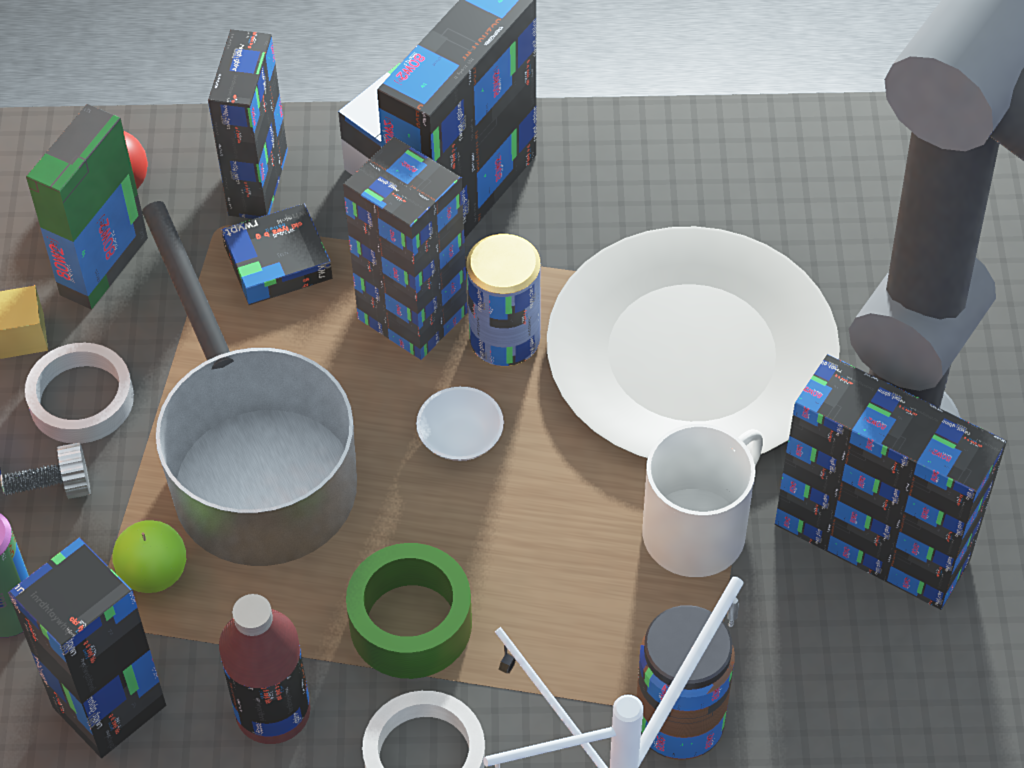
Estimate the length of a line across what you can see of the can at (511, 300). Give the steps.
Actual span ≈ 6.4 cm
Edge pixels: (468, 300), (539, 300)
Apparent span = 539 - 468 = 71 px
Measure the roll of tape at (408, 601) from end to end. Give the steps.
Actual span ≈ 11.5 cm
Edge pixels: (401, 544), (418, 677)
Apparent span = √((418 - 401)² + (677 - 544)²) = 134 px
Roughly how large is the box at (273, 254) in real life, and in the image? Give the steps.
Actual span ≈ 8.6 cm
Edge pixels: (233, 267), (320, 240)
Apparent span = √((320 - 233)² + (267 - 240)²) = 91 px
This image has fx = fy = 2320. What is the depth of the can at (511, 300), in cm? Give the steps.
Distance = focal length · actual span / apparent span = 2320 · 6.4 / 71 = 209.1 cm
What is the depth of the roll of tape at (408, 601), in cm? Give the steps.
Distance = focal length · actual span / apparent span = 2320 · 11.5 / 134 = 199.1 cm
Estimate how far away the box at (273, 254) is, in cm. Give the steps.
Distance = focal length · actual span / apparent span = 2320 · 8.6 / 91 = 219.3 cm
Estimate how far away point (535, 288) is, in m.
2.08
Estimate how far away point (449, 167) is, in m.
2.12
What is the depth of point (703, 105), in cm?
233.3
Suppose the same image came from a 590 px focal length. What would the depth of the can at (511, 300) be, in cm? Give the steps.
Distance = focal length · actual span / apparent span = 590 · 6.4 / 71 = 53.2 cm
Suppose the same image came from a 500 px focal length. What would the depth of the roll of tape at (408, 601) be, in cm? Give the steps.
Distance = focal length · actual span / apparent span = 500 · 11.5 / 134 = 42.9 cm
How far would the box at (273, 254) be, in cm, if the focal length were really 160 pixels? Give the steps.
Distance = focal length · actual span / apparent span = 160 · 8.6 / 91 = 15.1 cm
